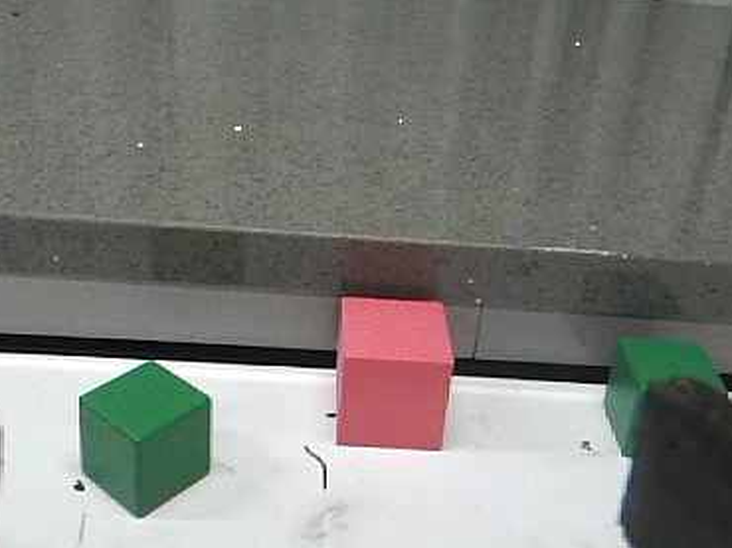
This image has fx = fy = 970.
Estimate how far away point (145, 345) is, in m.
0.606
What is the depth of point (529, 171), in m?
0.662
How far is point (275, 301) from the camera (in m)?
0.589
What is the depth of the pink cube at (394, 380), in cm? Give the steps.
Real span: about 8.1 cm
Edges: (391, 445), (399, 301)
Span in pixels = sqrt((399 - 391)^2 + (445 - 301)^2) = 144 px
Distance from the camera = focal length * real span / span in pixels = 970 * 8.1 / 144 = 54.6 cm
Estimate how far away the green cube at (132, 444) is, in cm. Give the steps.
Real span: about 7.4 cm
Edges: (84, 469), (211, 406)
Span in pixels = sqrt((211 - 84)^2 + (469 - 406)^2) = 142 px
Distance from the camera = focal length * real span / span in pixels = 970 * 7.4 / 142 = 50.5 cm
